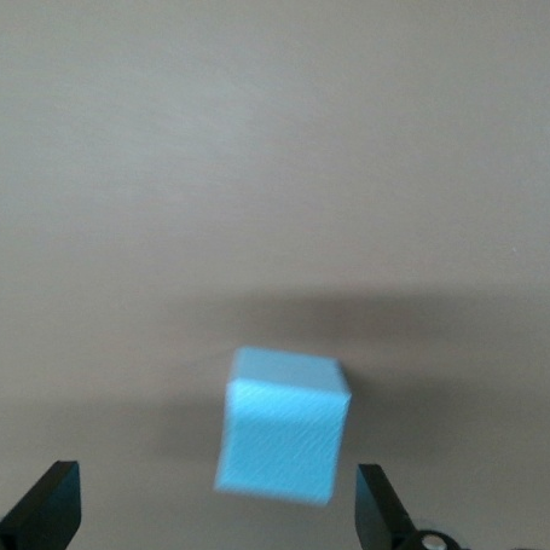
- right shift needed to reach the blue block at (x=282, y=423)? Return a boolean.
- True
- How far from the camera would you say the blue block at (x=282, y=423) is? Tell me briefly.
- Somewhere near 23.2 cm.
